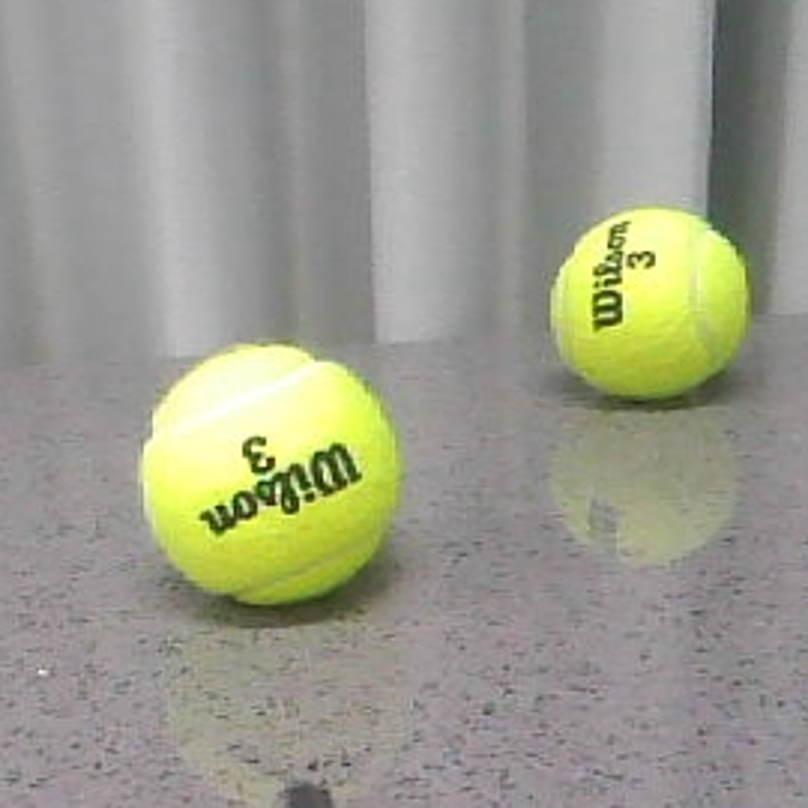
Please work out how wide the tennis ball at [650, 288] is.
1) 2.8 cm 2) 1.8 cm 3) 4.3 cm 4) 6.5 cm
4)

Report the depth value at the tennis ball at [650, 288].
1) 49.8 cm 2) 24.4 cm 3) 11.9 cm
1)

